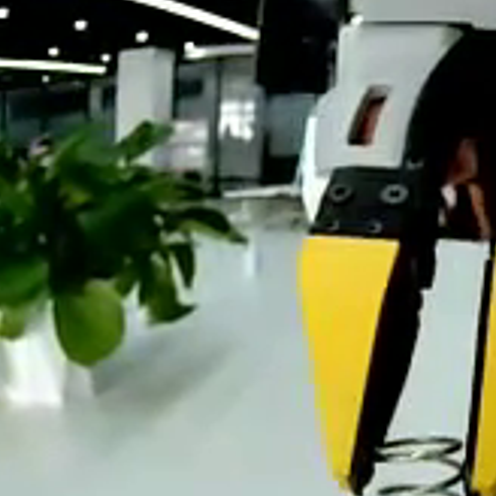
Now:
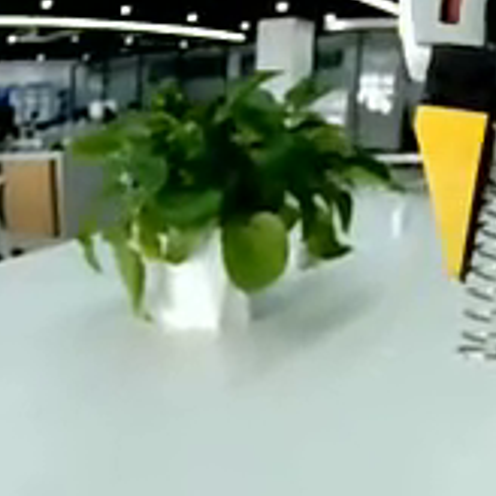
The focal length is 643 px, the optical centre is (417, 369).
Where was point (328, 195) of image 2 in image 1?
[166, 252]
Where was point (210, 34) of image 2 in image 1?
[71, 68]
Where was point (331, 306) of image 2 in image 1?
[180, 366]
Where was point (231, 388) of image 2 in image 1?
[77, 475]
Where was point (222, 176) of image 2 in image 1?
[52, 242]
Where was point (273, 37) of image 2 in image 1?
[133, 69]
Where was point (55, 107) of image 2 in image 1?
out of view
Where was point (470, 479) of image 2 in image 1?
out of view
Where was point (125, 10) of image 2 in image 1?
out of view
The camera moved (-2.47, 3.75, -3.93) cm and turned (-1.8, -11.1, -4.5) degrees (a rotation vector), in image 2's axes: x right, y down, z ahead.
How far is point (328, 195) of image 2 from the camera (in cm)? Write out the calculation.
In image 1: (166, 252)
Lens distortion: too large to triangulate
Depth ≈ 74.6 cm
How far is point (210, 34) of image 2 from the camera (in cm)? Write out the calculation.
In image 1: (71, 68)
Lens distortion: too large to triangulate
Depth ≈ 555.6 cm
